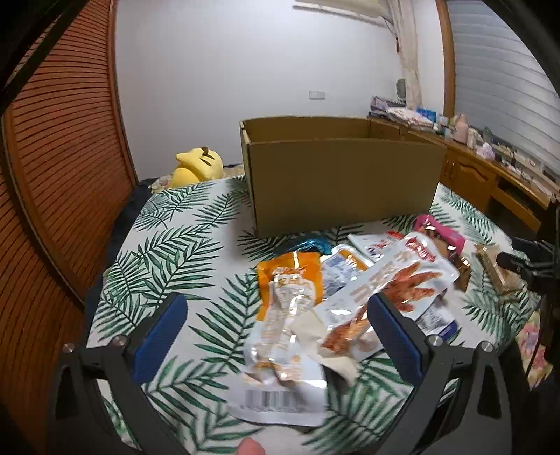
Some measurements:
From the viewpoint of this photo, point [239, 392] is 120 millimeters away.
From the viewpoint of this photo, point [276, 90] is 1678 millimeters away.
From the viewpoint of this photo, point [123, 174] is 838 millimeters away.
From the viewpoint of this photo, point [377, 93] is 1814 millimeters away.
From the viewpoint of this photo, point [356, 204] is 274 millimeters away.
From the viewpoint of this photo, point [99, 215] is 626 millimeters away.
